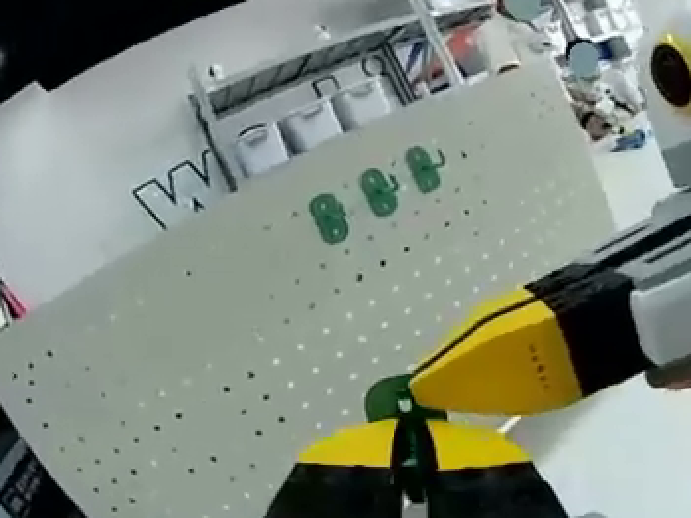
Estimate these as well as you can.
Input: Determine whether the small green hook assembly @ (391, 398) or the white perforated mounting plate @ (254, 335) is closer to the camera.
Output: the small green hook assembly
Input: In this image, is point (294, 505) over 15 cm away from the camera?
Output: no
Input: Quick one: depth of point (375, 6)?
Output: 293.2 cm
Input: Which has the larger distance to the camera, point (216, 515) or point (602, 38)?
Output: point (602, 38)
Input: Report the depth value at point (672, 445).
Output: 27.5 cm
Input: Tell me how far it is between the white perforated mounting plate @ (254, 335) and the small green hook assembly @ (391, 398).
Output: 24.4 cm
